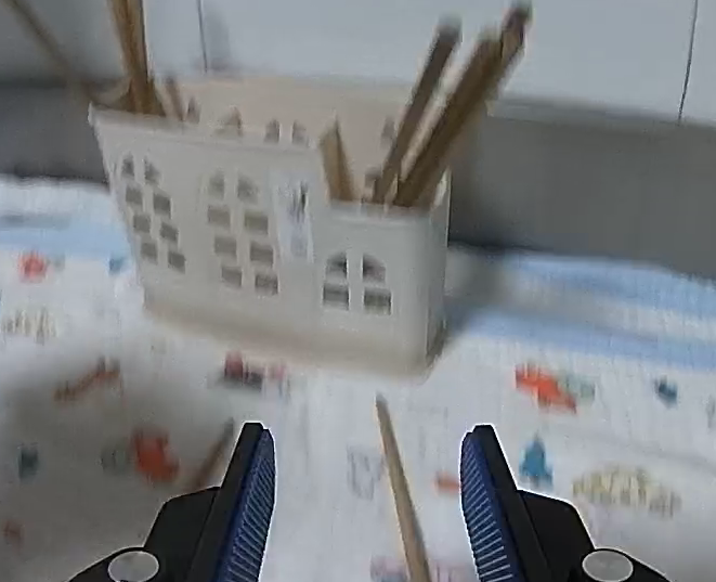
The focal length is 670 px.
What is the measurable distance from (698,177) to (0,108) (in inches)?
21.36

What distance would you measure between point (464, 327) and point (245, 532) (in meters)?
0.32

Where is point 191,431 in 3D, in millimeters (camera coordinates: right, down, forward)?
(-89, 76, 344)

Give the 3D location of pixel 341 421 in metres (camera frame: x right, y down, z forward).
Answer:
(-0.009, 0.068, 0.347)

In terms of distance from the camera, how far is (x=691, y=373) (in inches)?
14.20

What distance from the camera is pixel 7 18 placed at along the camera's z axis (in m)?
0.48

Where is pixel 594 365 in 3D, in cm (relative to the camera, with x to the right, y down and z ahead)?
(13.8, 4.4, 37.3)

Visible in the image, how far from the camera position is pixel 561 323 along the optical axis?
15.93 inches

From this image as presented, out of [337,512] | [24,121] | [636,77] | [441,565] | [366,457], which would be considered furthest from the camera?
[24,121]

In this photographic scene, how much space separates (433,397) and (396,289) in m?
0.07

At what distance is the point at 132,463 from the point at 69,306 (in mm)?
156

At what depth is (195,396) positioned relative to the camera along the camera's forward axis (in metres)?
0.36

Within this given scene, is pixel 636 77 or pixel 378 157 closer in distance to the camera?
pixel 378 157

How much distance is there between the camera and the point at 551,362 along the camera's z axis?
37.7 cm

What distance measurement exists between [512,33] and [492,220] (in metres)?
0.25

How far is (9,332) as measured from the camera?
412mm

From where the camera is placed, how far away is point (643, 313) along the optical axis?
411 millimetres

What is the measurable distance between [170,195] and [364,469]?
0.18 meters

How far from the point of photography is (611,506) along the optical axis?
0.29 meters

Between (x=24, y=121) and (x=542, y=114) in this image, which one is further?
(x=24, y=121)

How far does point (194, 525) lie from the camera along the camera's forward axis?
90 mm

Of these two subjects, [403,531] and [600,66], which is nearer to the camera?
[403,531]

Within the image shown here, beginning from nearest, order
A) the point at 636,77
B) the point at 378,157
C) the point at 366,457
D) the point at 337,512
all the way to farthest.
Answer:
the point at 337,512 < the point at 366,457 < the point at 378,157 < the point at 636,77
